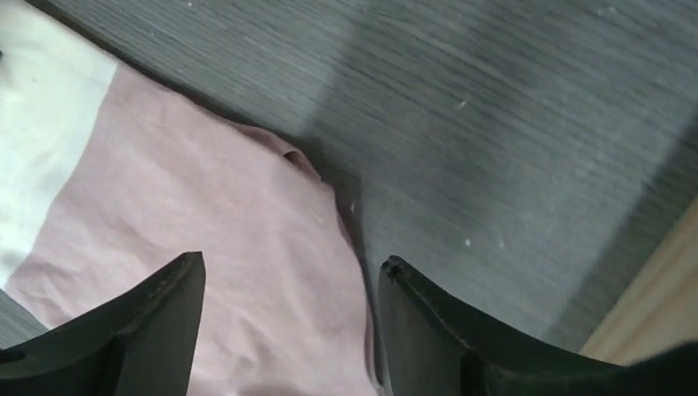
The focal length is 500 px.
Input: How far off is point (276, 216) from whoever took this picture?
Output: 208 millimeters
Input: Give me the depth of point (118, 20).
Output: 194 millimeters
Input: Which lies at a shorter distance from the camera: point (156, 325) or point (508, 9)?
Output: point (156, 325)
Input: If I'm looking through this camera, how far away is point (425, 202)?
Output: 190 millimeters
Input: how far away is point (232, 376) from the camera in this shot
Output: 249 millimeters
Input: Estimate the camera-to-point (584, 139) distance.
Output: 169 millimeters
